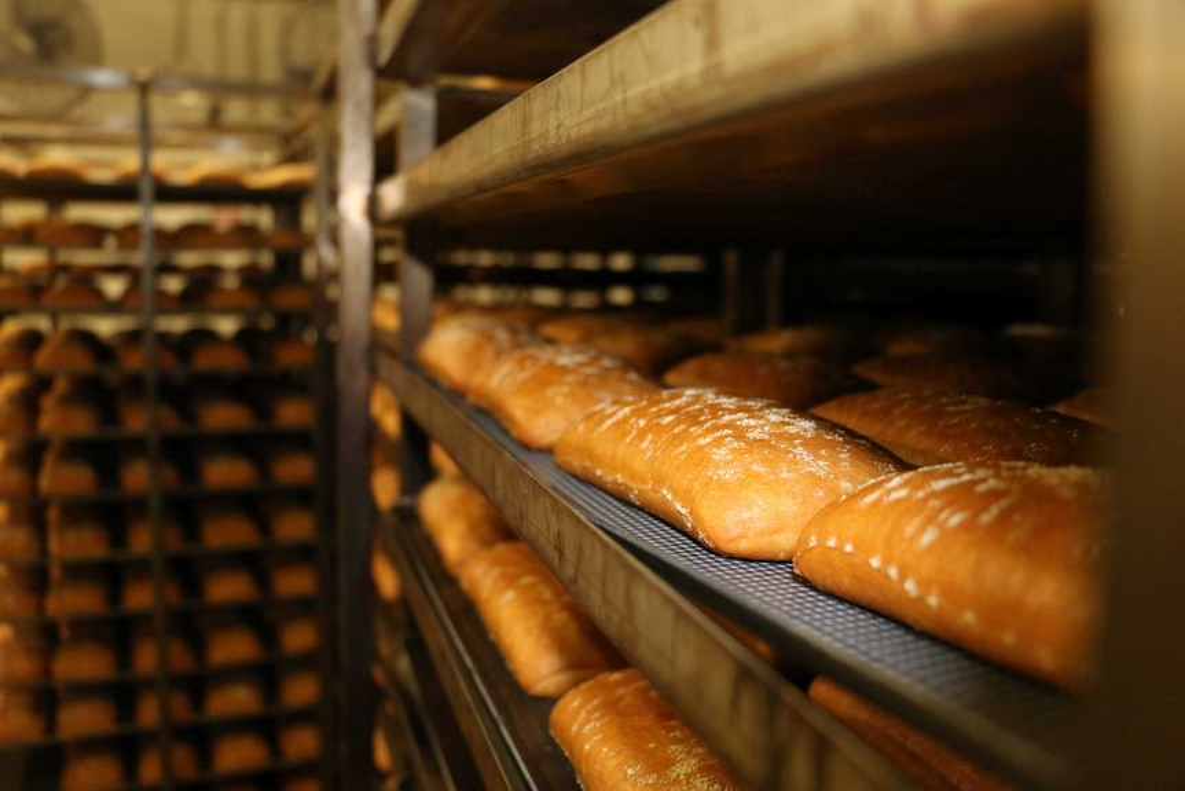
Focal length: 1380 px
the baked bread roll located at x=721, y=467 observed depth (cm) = 54.9
